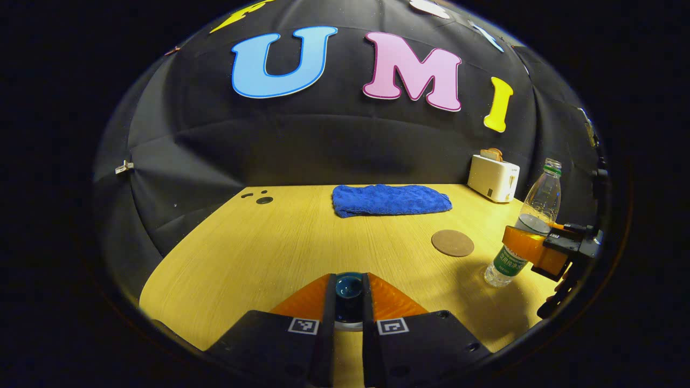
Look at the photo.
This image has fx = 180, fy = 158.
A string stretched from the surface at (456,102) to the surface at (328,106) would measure 45.8 centimetres.
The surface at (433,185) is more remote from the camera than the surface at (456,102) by 20.6 centimetres.
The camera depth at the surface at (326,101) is 42.4 centimetres.
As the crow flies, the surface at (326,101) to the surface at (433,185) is 53.0 centimetres.
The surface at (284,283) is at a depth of 20.9 centimetres.
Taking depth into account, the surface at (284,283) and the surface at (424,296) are 20.1 centimetres apart.
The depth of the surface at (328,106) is 43.5 centimetres.
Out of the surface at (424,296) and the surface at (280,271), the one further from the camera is the surface at (280,271).
